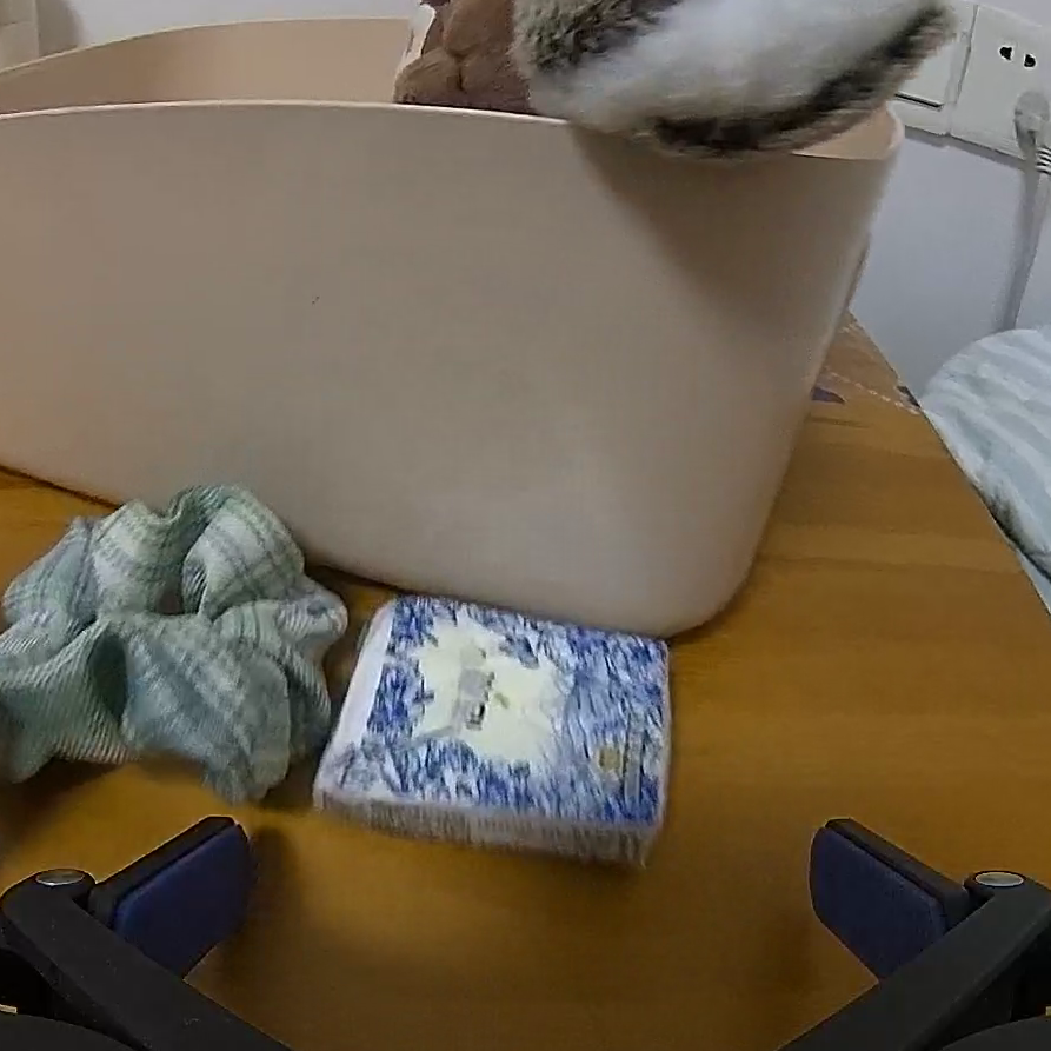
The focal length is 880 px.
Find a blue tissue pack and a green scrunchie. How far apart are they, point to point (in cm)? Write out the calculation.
Blue tissue pack: at (499, 726), depth ≈ 16.7 cm
Green scrunchie: at (158, 656), depth ≈ 13.5 cm
Difference in the image plane ≈ 5.7 cm
Depth difference = 16.7 − 13.5 = 3.2 cm
Straight-line distance = √(difference in the image plane² + depth difference²) = √(5.7² + 3.2²) = 6.5 cm
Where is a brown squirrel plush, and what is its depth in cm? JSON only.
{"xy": [476, 45], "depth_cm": 13.8}
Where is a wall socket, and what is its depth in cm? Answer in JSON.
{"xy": [1005, 79], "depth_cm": 38.5}
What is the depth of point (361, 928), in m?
0.153
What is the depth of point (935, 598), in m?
0.238
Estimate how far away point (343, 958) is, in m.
0.148
